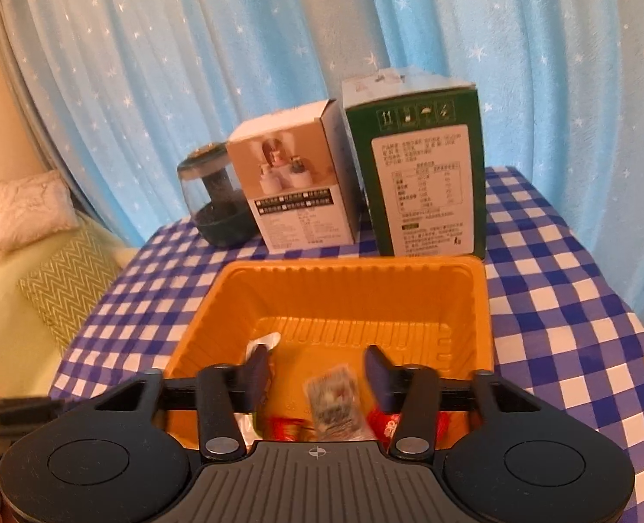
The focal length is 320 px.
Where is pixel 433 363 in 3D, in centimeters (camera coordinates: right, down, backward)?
(10.2, 9.2, -27.3)

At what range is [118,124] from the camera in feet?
2.851

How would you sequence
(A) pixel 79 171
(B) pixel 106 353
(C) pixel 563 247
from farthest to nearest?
1. (A) pixel 79 171
2. (B) pixel 106 353
3. (C) pixel 563 247

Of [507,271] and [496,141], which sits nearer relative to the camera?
[507,271]

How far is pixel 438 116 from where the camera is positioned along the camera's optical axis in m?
0.260

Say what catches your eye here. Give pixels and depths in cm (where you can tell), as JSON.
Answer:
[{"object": "clear dark-printed snack packet", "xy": [334, 404]}, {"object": "orange ribbed plastic tray", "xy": [344, 295], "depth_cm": 32.4}, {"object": "red packets", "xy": [383, 423], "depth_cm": 22.4}]

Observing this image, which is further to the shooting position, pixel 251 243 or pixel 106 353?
pixel 251 243

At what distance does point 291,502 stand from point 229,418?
0.029m

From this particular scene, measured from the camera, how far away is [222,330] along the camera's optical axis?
0.327 meters

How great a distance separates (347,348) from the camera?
0.313 m

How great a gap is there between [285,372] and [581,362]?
294mm

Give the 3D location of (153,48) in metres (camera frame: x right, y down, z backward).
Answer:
(-0.432, -0.559, -0.620)

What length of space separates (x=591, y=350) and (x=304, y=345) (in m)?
0.297

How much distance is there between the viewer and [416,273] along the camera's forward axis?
0.933 ft

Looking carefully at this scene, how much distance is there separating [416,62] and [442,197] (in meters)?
0.403

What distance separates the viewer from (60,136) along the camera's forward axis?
36.88 inches

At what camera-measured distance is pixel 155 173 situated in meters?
0.917

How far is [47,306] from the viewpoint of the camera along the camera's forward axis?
2.865 feet
